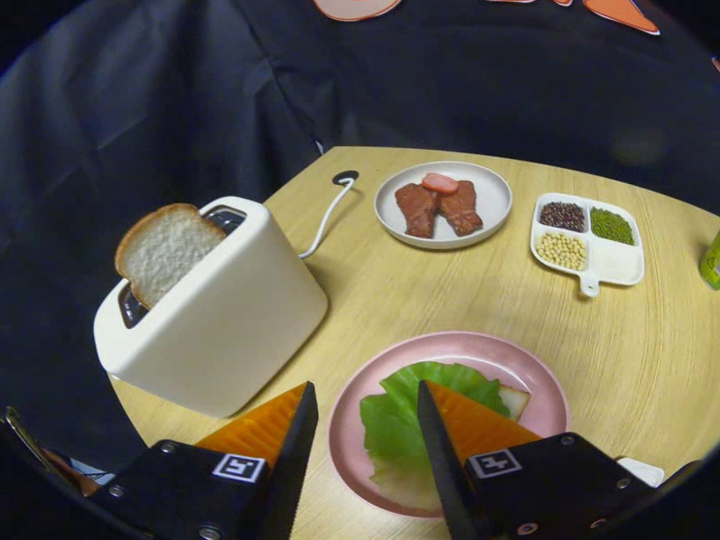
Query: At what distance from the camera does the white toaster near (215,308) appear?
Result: 0.217 meters
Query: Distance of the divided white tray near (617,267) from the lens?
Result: 0.261 meters
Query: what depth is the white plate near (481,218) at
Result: 0.396 meters
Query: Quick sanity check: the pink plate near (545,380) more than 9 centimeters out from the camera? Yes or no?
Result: yes
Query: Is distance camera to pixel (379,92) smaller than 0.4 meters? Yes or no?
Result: no
